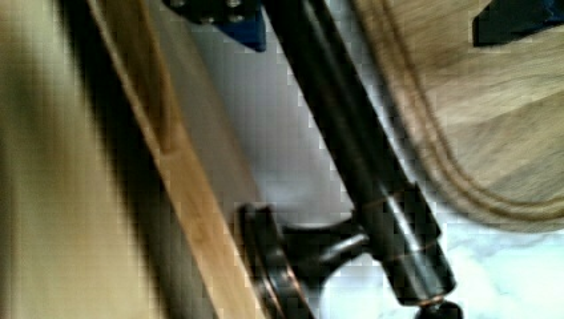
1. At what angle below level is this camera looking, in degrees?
85 degrees
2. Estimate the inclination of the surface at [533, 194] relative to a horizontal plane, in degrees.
3 degrees
